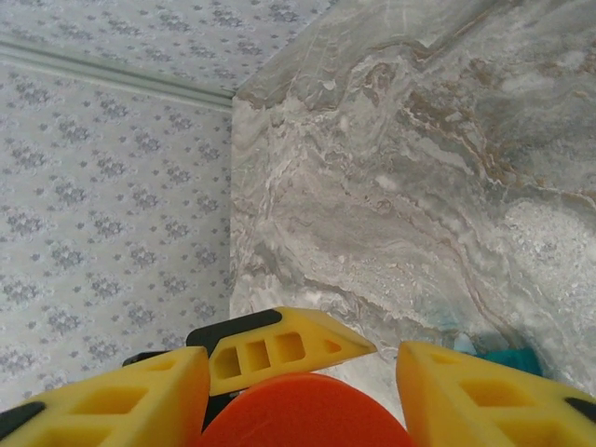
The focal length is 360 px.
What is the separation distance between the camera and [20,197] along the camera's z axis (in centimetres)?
62.2

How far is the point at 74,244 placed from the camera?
66.0 centimetres

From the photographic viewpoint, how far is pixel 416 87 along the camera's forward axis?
0.370 m

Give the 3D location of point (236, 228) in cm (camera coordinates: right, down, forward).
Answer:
(-12.8, 0.9, 73.7)

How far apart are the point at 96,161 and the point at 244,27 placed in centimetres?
37.4

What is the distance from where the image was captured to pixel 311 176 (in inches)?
20.50

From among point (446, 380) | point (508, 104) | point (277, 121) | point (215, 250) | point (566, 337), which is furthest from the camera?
point (215, 250)

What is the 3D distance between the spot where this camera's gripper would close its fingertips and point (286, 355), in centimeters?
4.5

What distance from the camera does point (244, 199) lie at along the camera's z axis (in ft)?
2.323

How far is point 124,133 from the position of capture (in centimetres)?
71.8

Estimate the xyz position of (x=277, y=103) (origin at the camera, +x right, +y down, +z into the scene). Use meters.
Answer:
(-0.038, -0.204, 0.615)

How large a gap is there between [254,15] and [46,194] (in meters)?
0.475

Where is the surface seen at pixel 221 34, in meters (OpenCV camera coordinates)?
(-0.130, -0.314, 0.600)

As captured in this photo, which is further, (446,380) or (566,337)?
(566,337)

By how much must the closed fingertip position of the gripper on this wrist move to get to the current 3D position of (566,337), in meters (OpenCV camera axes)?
(0.186, 0.044, 0.158)

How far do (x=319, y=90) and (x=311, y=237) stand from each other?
0.208 meters

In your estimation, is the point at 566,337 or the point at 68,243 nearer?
the point at 566,337

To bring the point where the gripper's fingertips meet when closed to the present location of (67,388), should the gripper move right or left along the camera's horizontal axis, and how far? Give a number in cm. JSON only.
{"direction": "left", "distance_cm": 4.6}

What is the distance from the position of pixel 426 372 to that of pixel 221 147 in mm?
808

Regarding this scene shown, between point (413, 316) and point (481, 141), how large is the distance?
177 mm

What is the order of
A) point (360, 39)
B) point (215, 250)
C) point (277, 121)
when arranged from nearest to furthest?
point (360, 39) < point (277, 121) < point (215, 250)

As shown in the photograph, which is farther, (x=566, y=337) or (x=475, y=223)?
(x=475, y=223)

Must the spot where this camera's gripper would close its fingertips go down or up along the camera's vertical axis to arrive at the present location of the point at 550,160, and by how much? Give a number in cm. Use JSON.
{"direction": "up", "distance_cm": 8.2}

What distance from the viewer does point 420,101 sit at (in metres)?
0.365

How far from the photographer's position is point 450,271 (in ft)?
1.081

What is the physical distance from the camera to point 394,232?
38.7 cm

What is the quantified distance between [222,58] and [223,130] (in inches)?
7.42
